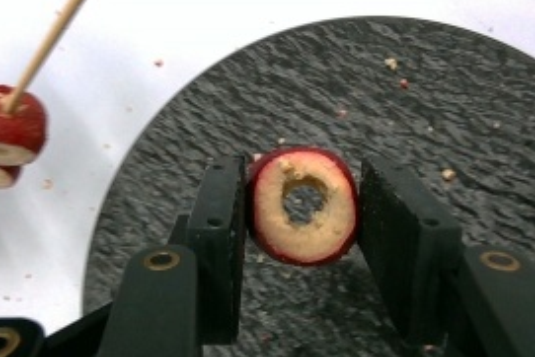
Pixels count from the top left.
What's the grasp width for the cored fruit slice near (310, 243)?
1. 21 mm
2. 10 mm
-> 1.
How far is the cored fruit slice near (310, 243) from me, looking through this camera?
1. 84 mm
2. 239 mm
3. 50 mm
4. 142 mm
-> 1.
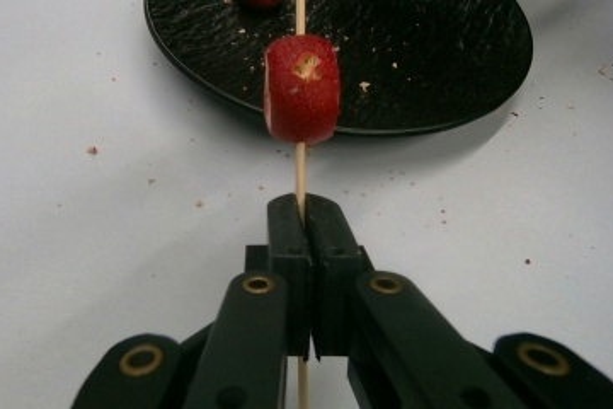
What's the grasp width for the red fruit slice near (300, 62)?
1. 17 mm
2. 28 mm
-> 1.
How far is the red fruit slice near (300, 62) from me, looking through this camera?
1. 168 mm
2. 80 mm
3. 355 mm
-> 2.
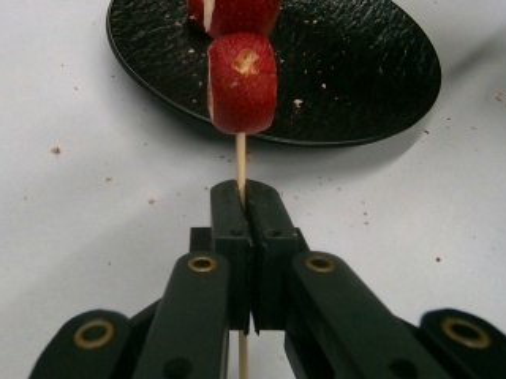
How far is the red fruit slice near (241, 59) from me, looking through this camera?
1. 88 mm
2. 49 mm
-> 1.
